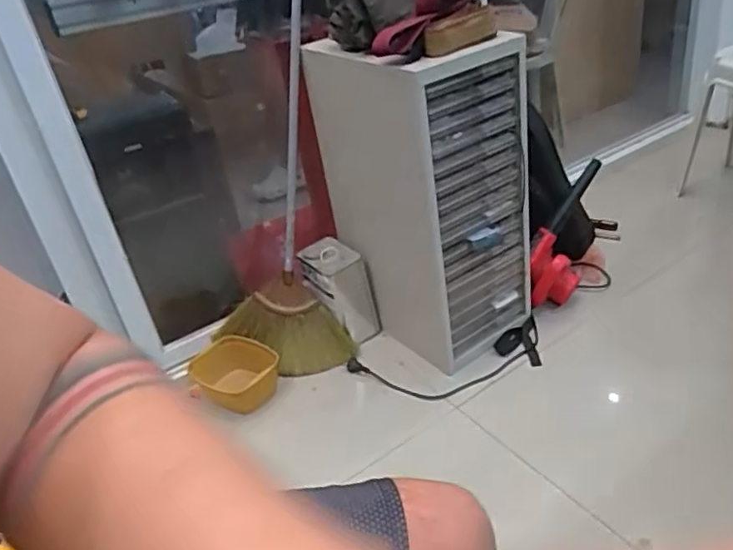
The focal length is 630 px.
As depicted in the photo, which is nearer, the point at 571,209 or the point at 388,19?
the point at 388,19

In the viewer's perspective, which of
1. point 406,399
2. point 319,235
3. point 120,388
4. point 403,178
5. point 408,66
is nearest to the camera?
point 120,388

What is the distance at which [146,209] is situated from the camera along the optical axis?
1520mm

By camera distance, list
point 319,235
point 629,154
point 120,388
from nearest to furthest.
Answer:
point 120,388 → point 319,235 → point 629,154

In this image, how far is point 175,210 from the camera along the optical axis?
1536mm

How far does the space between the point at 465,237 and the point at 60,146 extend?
808 millimetres

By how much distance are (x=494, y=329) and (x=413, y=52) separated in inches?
27.24

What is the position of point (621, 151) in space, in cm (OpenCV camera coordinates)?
(92.0, -44.4, 221.6)

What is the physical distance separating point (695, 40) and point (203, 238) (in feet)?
6.704

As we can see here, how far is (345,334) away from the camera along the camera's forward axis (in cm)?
155.5

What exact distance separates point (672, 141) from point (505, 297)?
3.718 feet

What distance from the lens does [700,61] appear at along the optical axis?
93.61 inches

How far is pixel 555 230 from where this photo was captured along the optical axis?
152.1 centimetres

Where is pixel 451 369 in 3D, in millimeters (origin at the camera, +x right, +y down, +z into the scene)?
(200, 221, 1474)

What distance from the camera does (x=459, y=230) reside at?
1.296m

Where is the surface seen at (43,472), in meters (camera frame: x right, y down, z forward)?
(-0.148, 0.091, 0.301)

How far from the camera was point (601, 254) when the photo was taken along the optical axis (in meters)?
1.699

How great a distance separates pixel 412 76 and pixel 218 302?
2.892ft

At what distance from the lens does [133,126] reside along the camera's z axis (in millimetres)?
1396

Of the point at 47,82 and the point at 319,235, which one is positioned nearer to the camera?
the point at 47,82

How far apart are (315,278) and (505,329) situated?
18.72 inches

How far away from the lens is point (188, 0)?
5.264 ft
